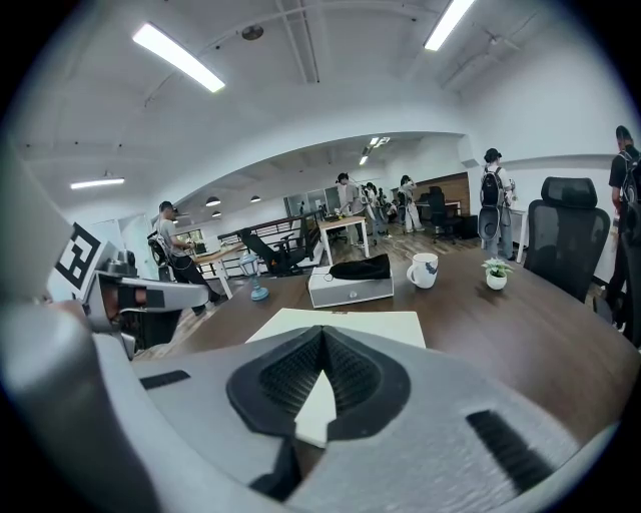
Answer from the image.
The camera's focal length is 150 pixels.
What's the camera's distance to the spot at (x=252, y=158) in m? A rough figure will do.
2.3

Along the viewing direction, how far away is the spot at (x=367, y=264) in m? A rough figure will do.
0.5

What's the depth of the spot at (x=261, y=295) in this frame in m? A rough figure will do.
0.6

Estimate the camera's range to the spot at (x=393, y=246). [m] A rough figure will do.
2.9

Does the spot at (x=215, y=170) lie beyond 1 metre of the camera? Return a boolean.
true

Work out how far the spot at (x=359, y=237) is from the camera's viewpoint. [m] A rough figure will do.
3.6

